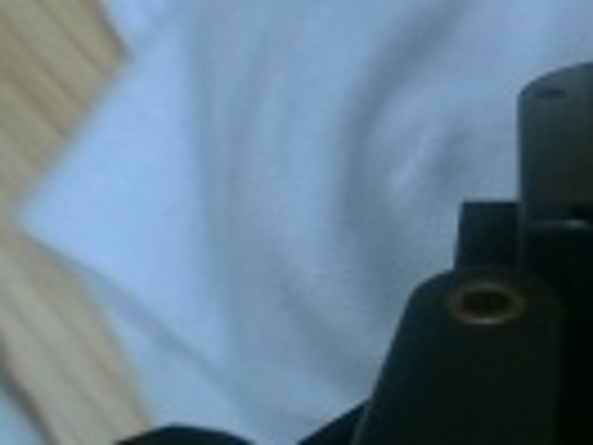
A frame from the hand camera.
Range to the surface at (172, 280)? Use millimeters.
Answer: Looks like 133 mm.
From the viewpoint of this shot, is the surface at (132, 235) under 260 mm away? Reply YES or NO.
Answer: YES
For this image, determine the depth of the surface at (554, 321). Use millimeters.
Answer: The camera is 70 mm from the surface at (554, 321).
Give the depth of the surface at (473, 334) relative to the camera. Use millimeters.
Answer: Roughly 69 mm from the viewpoint.
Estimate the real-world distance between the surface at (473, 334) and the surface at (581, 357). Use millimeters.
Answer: Straight line: 15 mm.
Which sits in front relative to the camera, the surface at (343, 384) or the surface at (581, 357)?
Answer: It's the surface at (581, 357).
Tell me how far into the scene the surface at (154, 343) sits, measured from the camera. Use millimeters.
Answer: I'd estimate 135 mm.
